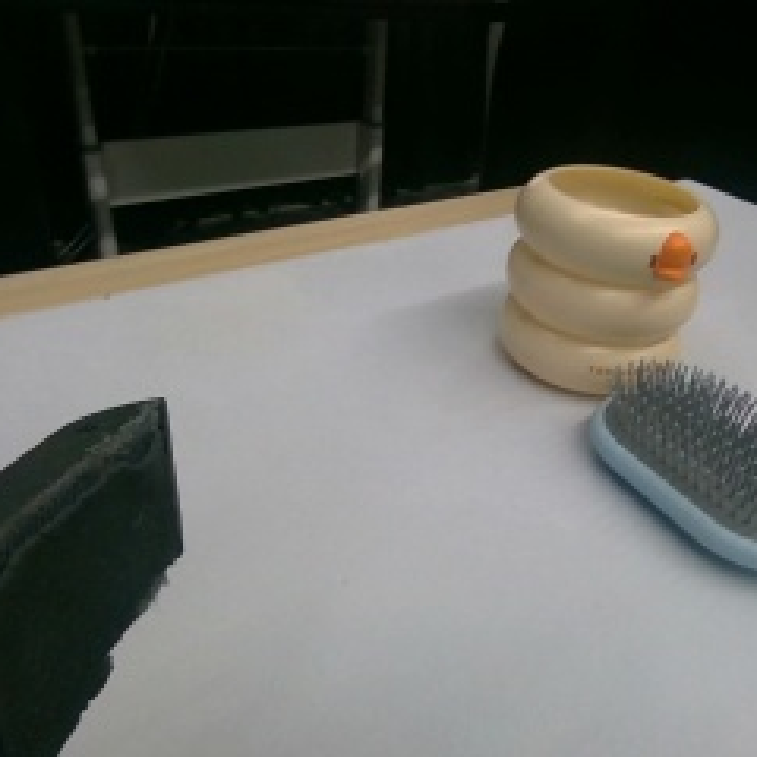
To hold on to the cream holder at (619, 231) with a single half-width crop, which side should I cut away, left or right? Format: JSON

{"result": "left"}

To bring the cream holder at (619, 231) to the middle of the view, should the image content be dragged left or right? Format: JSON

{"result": "left"}

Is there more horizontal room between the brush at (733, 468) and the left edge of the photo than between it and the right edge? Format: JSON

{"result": "yes"}

